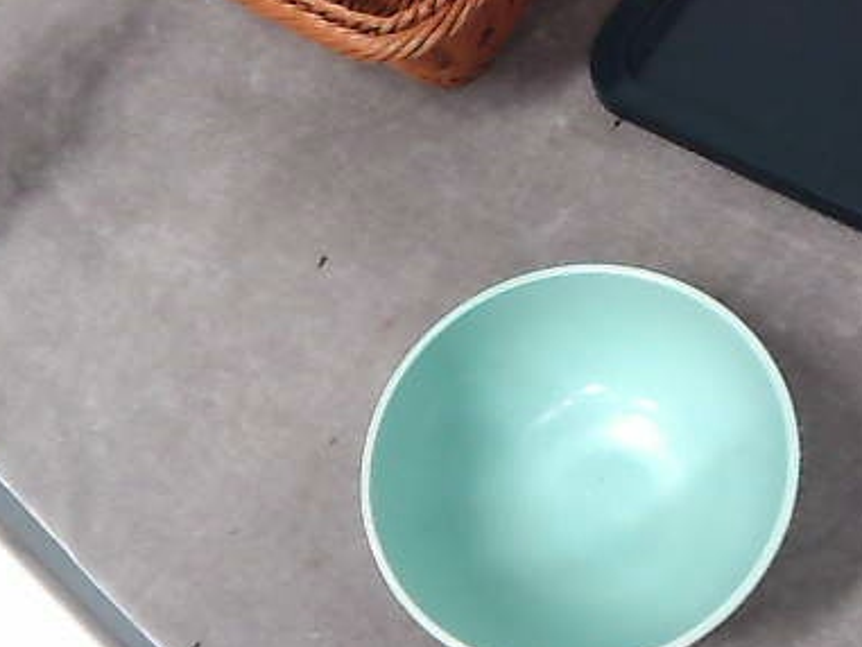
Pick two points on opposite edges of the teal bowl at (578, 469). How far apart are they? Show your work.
Real span ≈ 12.2 cm
Opposite edges: (363, 471), (797, 471)
Span in pixels = 797 − 363 = 434 px
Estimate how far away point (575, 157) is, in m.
0.375
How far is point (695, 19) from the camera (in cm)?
37.1
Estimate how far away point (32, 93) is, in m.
0.501
